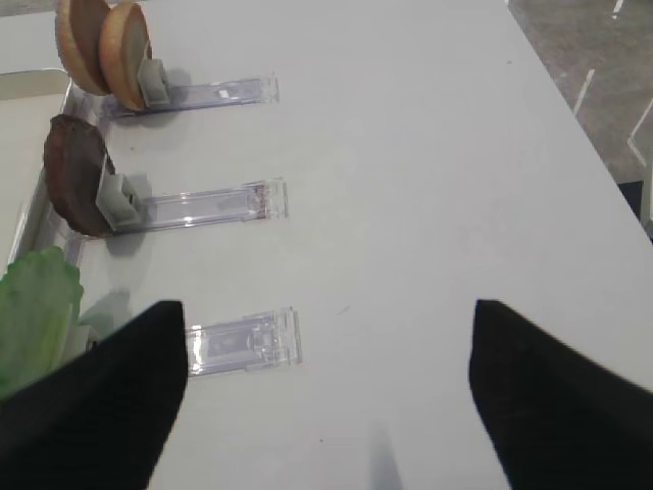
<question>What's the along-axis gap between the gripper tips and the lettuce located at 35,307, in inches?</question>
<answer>4.5in.</answer>
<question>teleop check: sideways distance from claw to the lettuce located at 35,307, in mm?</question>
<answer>146mm to the left.</answer>
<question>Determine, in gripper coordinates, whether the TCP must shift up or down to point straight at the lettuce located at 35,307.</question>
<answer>Down.</answer>
